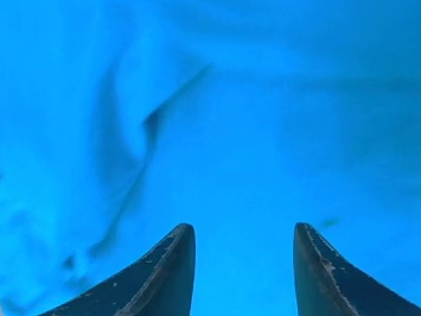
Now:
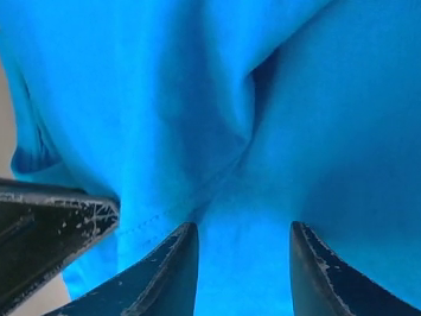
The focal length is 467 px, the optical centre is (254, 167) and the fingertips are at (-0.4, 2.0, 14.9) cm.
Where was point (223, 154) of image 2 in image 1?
[128, 173]
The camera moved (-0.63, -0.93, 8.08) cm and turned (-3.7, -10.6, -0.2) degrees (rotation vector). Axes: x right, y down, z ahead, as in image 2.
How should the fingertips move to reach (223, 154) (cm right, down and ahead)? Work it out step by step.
In image 1: (128, 173)
Lens distortion: too large to triangulate
Estimated depth ≈ 15.5 cm
Right of the camera = (x - centre x) * depth / focal length = (223 - 254) * 15.5 / 467 = -1.0 cm
Down from the camera = (y - centre y) * depth / focal length = (154 - 167) * 15.5 / 467 = -0.4 cm
From the fingertips = (right, down, depth) - fingertips = (-1.0, -0.4, 15.5) - (-0.4, 2.0, 14.9) = (-0.6, -2.4, 0.6) cm
Is that point where the fingertips would close? no
